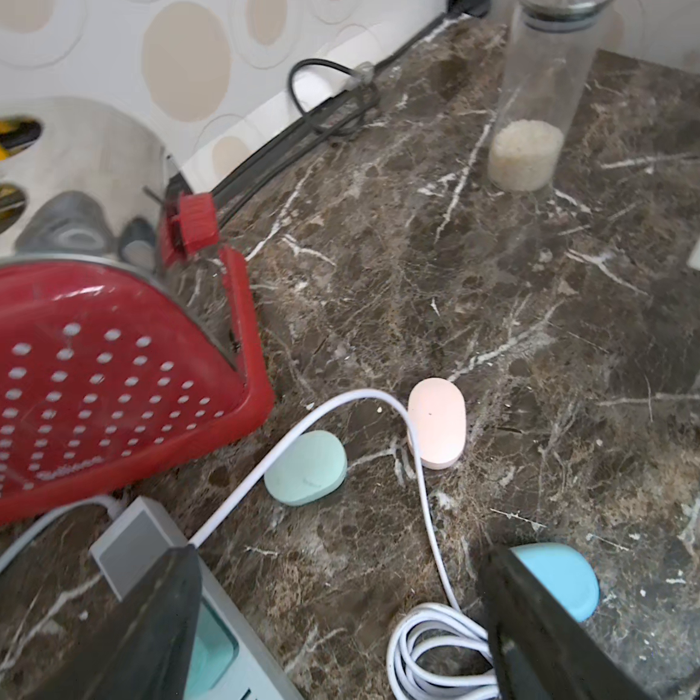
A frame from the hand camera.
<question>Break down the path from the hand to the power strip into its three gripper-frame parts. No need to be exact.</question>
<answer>57 millimetres left, 173 millimetres down and 62 millimetres forward</answer>
